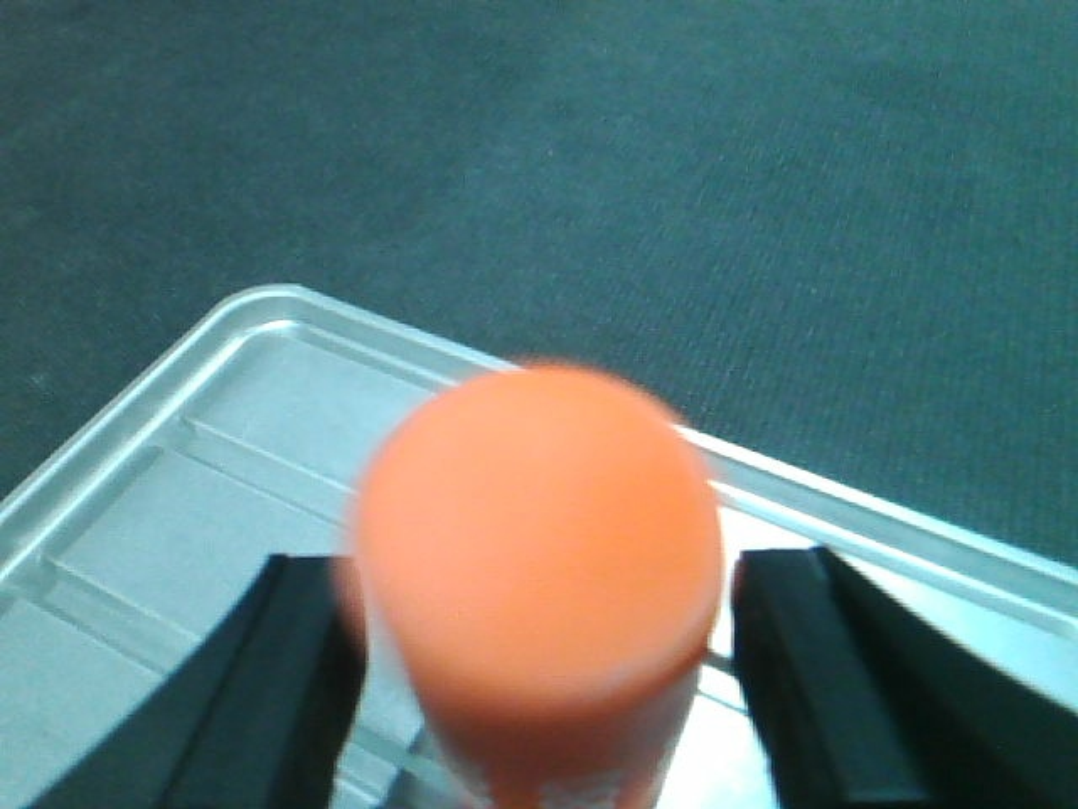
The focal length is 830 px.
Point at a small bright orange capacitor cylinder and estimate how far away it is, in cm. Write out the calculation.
Position in the image: (536, 543)
Edge pixels: (361, 587), (718, 587)
Apparent span = 718 - 361 = 357 px
True span ≈ 3.6 cm
Depth = focal length × true span / apparent span = 830 × 3.6 / 357 = 8.4 cm
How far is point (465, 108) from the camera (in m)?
0.315
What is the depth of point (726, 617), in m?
0.181
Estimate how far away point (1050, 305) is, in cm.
24.5
